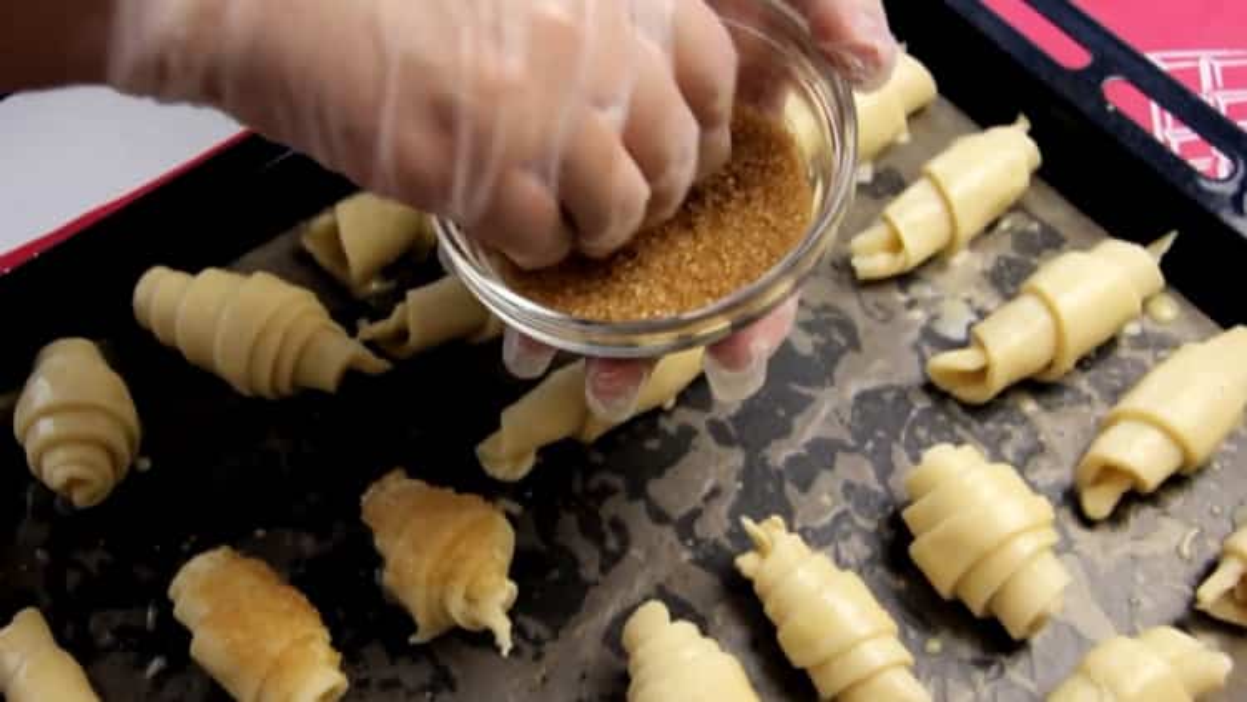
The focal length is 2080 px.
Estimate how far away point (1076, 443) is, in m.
0.643
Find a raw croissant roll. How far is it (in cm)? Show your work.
Pixel: (251, 330)
Endpoints: (135, 293), (384, 370)
Apparent size = √((384 − 135)² + (370 − 293)²) = 261 px
Real size ≈ 8.0 cm
Distance = focal length × real size / apparent size = 2080 × 8.0 / 261 = 63.8 cm
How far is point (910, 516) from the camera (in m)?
0.616
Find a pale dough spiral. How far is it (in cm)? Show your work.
Pixel: (443, 556)
Endpoints: (383, 478), (509, 649)
Apparent size = √((509 − 383)² + (649 − 478)²) = 212 px
Real size ≈ 6.2 cm
Distance = focal length × real size / apparent size = 2080 × 6.2 / 212 = 60.8 cm
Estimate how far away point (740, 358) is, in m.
0.591
